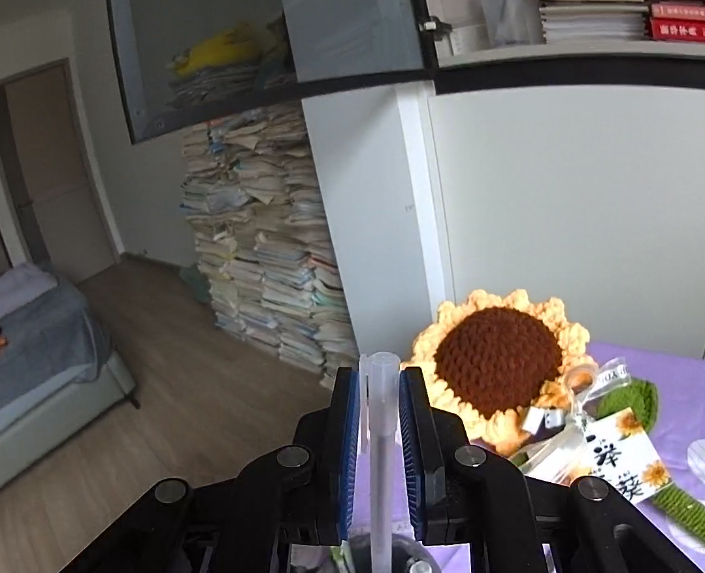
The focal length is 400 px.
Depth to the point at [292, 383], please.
~53.2 inches.

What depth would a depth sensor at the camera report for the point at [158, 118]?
~13.6 inches.

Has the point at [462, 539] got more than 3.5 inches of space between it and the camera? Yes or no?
No.

